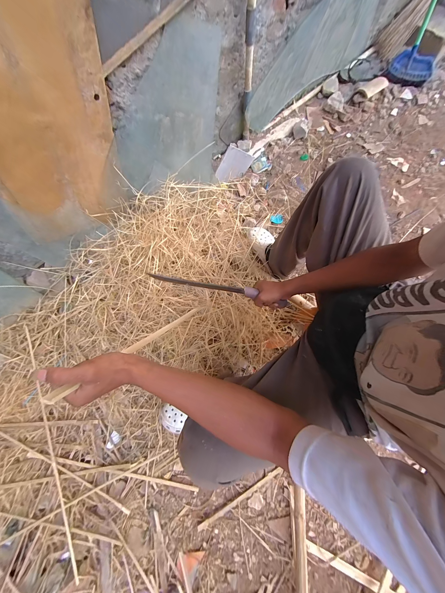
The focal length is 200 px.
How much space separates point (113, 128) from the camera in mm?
701

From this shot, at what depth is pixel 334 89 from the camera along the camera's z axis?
3.367 feet

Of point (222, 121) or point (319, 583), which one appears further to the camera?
point (222, 121)

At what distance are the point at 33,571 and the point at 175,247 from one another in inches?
42.68

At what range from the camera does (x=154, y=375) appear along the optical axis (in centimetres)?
30.4

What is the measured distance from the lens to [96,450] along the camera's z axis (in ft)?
2.266

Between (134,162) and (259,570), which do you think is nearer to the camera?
(259,570)

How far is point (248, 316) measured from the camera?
775 millimetres

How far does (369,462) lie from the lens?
20.3cm

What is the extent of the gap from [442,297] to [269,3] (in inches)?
43.67

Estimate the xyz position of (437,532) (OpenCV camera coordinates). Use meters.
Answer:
(0.167, 0.183, 0.154)

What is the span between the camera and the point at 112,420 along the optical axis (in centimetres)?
72.0

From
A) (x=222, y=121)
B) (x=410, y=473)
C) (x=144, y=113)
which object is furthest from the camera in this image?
(x=222, y=121)

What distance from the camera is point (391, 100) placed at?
41.42 inches

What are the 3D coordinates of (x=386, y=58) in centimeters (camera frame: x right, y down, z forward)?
(86.8, -125.8, 105.4)

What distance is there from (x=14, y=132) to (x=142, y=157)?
0.369 meters

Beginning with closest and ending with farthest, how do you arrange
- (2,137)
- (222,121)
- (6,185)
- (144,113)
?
1. (2,137)
2. (6,185)
3. (144,113)
4. (222,121)

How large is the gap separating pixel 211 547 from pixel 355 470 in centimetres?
75.9

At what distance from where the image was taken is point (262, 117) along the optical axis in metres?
0.960

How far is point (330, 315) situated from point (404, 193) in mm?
993

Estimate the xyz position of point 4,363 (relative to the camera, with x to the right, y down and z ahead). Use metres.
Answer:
(-0.837, 0.258, 0.765)

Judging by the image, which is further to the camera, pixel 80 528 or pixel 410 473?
pixel 80 528

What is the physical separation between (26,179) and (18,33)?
12.94 inches
